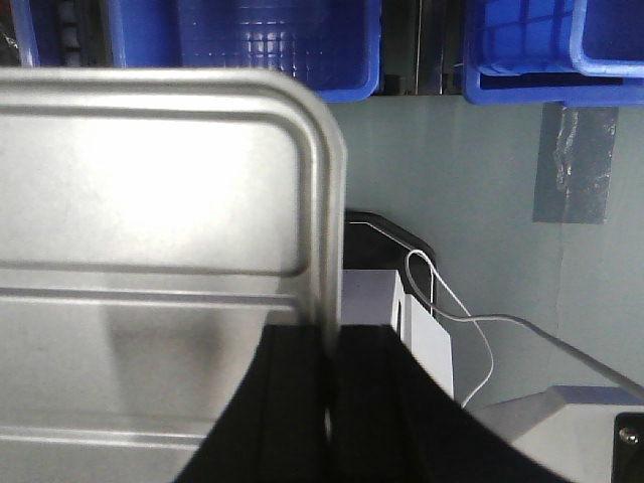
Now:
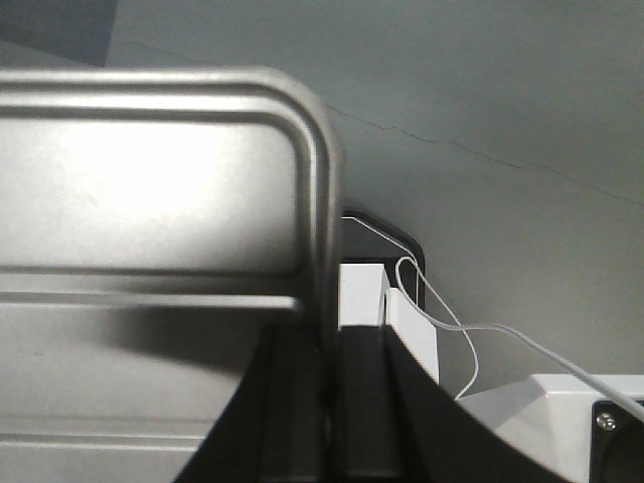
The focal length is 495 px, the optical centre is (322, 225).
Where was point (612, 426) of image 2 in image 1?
[635, 440]
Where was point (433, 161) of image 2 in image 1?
[449, 168]
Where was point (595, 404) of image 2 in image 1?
[618, 416]
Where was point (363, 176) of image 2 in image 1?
[379, 182]
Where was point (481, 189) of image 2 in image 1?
[498, 197]
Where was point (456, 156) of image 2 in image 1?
[473, 163]
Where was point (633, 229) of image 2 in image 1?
out of view
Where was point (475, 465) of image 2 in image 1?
on the gripper
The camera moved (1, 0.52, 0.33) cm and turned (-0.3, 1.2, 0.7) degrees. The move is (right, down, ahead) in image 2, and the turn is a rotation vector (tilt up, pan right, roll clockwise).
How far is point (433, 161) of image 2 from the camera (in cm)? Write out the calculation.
Match in image 1: (449, 168)
Lens distortion: small
Corrected for the turn = (449, 168) rotated by (0.3, -1.2, -0.7) degrees = (437, 164)
Disparity in x = 437 - 433 = 4 px, too small to triangulate
Depth ≈ 100.8 cm
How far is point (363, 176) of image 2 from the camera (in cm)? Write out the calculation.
Match in image 1: (379, 182)
Lens distortion: small
Corrected for the turn = (379, 182) rotated by (0.3, -1.2, -0.7) degrees = (368, 179)
Disparity in x = 368 - 363 = 5 px, too small to triangulate
Depth ≈ 105.2 cm
